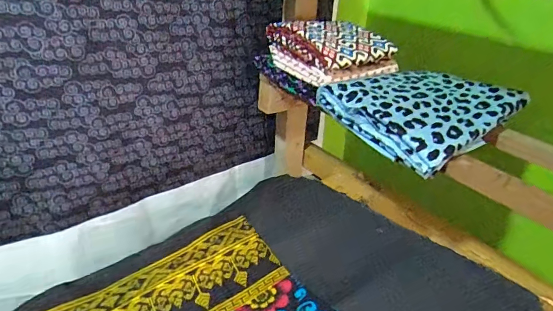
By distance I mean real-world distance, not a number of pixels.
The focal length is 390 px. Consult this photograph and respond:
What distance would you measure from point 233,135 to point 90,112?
12.00 inches

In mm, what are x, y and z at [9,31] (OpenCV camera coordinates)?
(-359, -166, 521)

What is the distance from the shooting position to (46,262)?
2.351 ft

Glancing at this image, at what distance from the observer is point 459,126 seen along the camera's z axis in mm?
524

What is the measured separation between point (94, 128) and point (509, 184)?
611 millimetres

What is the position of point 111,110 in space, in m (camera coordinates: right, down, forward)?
(-0.277, -0.075, 0.650)

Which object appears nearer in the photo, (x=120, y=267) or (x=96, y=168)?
(x=120, y=267)

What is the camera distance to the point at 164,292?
52.9cm

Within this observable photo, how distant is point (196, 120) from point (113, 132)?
163 millimetres

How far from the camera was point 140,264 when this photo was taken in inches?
22.15

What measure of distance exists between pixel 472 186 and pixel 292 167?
18.61 inches

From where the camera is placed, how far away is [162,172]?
30.34 inches

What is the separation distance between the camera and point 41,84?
0.570 m

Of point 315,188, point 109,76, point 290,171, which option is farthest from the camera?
point 290,171

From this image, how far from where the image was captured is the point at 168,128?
2.418 ft

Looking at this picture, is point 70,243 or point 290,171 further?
point 290,171

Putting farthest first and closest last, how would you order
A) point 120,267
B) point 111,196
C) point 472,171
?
1. point 111,196
2. point 120,267
3. point 472,171

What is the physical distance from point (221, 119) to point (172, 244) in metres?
0.314

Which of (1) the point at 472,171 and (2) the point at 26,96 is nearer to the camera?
(1) the point at 472,171

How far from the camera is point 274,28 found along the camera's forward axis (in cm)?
65.0

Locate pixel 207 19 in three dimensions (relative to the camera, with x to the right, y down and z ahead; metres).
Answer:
(-0.124, -0.245, 0.700)

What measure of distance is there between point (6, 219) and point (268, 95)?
0.483 metres

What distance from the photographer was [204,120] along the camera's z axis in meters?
0.786
